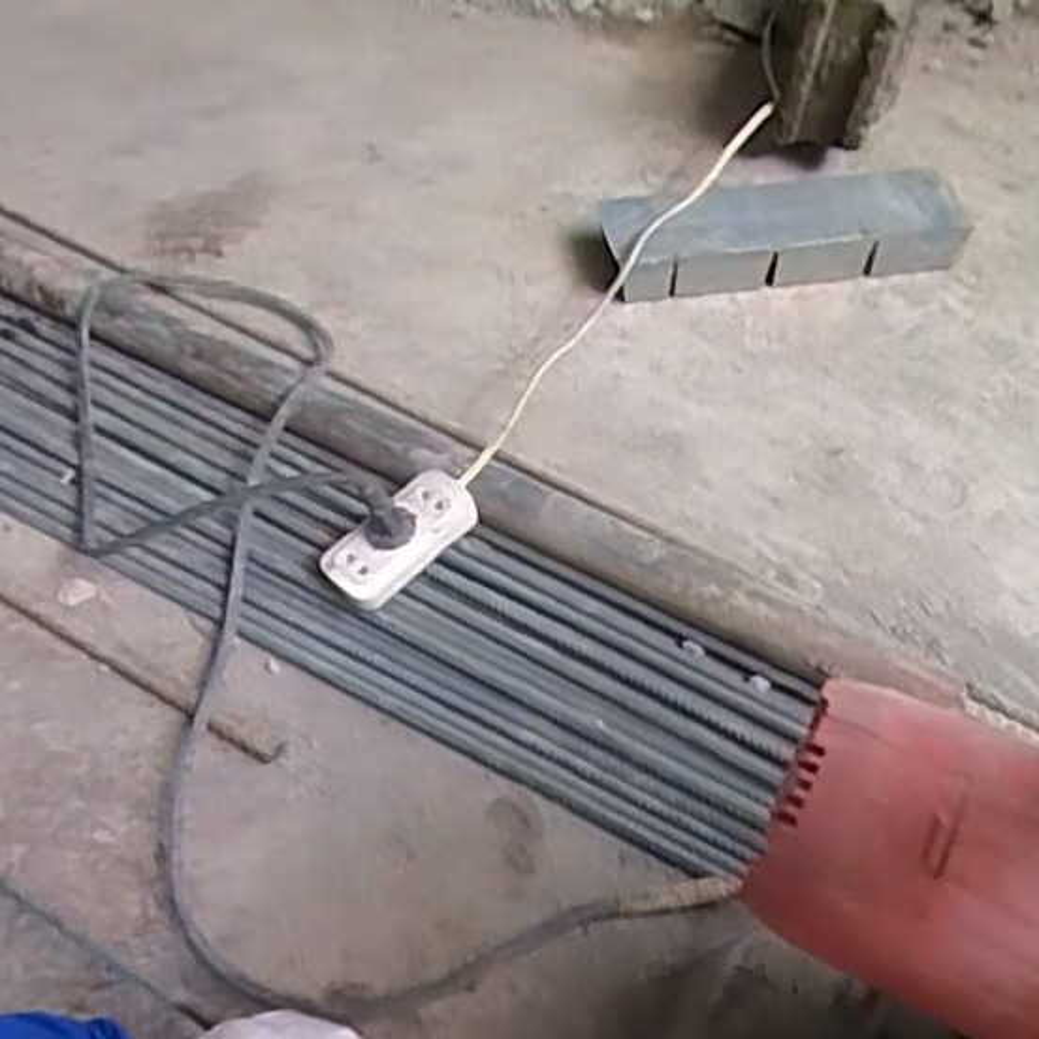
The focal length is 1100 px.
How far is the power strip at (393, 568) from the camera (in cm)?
81.8
